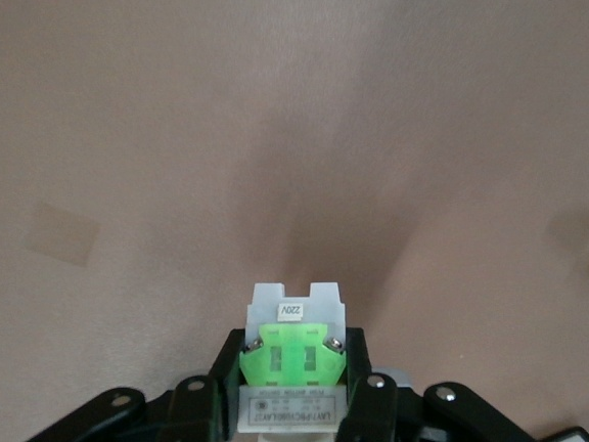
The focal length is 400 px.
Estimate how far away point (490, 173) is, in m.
0.20
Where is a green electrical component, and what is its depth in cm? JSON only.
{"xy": [292, 355], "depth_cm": 14.2}
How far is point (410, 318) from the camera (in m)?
0.21
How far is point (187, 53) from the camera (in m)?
0.18
